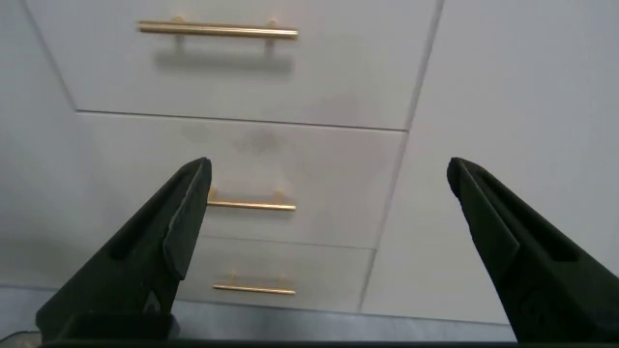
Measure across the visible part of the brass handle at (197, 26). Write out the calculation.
True span ≈ 14.2 cm
Opposite edges: (138, 24), (298, 32)
Span in pixels = √((298 - 138)² + (32 - 24)²) = 160 px
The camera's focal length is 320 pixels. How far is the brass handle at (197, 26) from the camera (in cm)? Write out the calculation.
Depth = focal length · true span / span in pixels = 320 · 14.2 / 160 = 28.4 cm
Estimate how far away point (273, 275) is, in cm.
58.4
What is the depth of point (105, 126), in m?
0.38
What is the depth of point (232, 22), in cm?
29.8
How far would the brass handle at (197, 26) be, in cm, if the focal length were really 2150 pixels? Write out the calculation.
Depth = focal length · true span / span in pixels = 2150 · 14.2 / 160 = 190.8 cm
